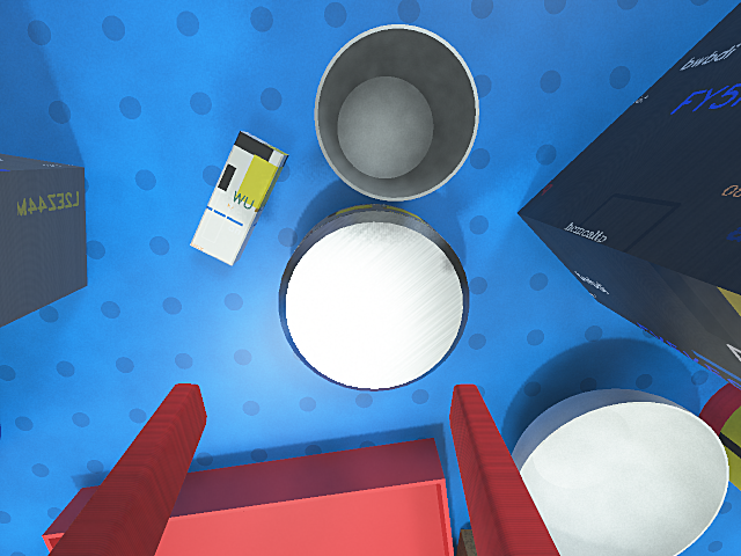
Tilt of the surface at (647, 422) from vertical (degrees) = 53
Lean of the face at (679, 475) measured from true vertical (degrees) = 35
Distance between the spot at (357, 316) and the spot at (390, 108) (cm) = 9.4
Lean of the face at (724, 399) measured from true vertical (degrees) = 0
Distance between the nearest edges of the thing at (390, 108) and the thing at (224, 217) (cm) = 2.2
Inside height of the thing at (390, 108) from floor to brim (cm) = 6.0
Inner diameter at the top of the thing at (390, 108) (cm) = 5.0
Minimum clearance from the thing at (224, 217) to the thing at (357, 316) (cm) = 2.3
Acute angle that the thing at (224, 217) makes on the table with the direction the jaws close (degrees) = 62
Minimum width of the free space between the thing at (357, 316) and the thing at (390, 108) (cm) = 0.9
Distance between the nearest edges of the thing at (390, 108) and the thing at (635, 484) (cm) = 13.2
